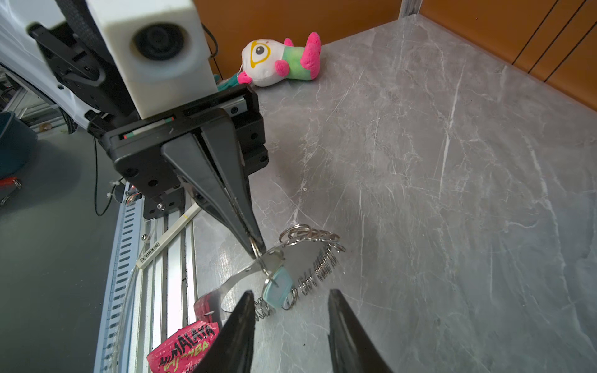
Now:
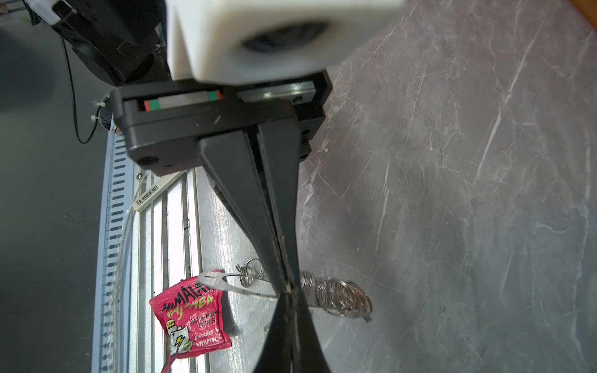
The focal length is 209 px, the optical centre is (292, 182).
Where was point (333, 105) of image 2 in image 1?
[307, 152]
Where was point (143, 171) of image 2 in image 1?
[147, 231]
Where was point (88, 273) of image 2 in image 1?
[91, 338]
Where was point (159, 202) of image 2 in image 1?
[161, 258]
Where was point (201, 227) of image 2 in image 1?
[197, 276]
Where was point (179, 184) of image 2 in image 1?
[179, 239]
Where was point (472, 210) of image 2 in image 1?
[443, 219]
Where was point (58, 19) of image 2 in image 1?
[88, 122]
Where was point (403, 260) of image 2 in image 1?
[389, 277]
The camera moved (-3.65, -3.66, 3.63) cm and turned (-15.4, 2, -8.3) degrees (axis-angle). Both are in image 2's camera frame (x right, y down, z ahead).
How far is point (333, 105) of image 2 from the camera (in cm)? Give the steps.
In image 1: (307, 152)
Lens distortion: small
Without the rotation = (307, 152) rotated by (15.4, -2, 8.3) degrees = (309, 93)
Parallax in x = 309 − 333 = -24 px
Pixels from centre = 309 − 292 = 17 px
Depth = (focal length × move right − pixels from centre × move ahead) / parallax = (209 × (-3.65) − 17 × 3.63) / (-24) = (-762.85 − 61.71) / (-24) = -824.56 / (-24) = 34.4 cm
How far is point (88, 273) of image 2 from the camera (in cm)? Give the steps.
In image 1: (91, 338)
Lens distortion: small, but non-square pixels can throw off triangulation
Estimated depth ≈ 27.2 cm
